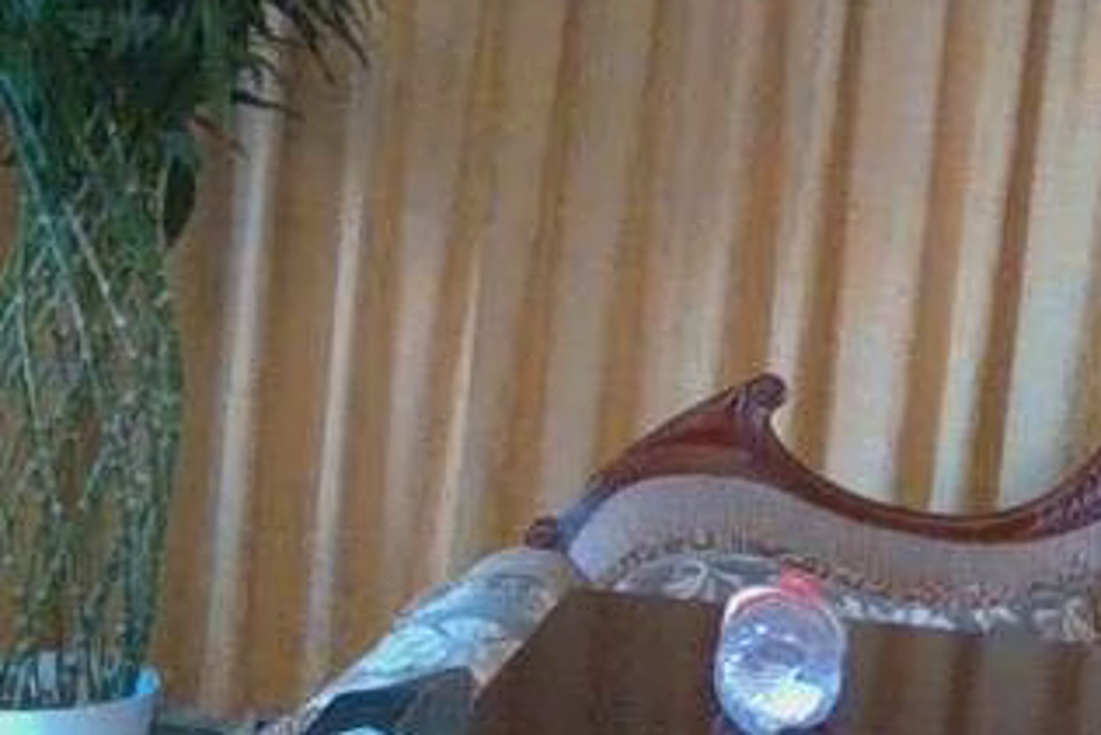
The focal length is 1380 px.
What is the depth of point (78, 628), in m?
2.10
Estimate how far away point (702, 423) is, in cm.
212.6
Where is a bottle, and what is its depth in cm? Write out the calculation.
Location: (782, 639)
Edge pixels: (715, 653), (844, 653)
Size in the image = 844 - 715 = 129 px
Real size ~ 6.6 cm
Distance from the camera = focal length * real size / size in the image = 1380 * 6.6 / 129 = 70.6 cm
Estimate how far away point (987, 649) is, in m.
0.90
